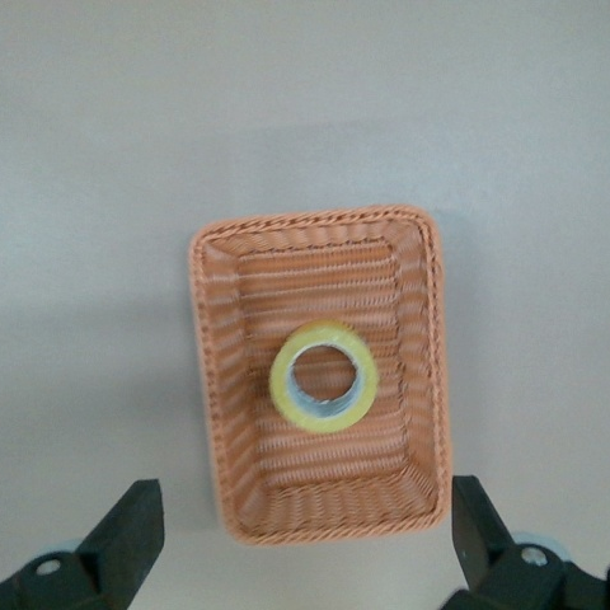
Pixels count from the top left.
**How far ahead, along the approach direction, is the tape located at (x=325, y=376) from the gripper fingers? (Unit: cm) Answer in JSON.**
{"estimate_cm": 38.7}

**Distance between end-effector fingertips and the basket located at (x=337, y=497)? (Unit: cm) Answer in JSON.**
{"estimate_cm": 42.1}

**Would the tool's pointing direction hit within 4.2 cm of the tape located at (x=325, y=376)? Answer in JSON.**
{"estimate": false}

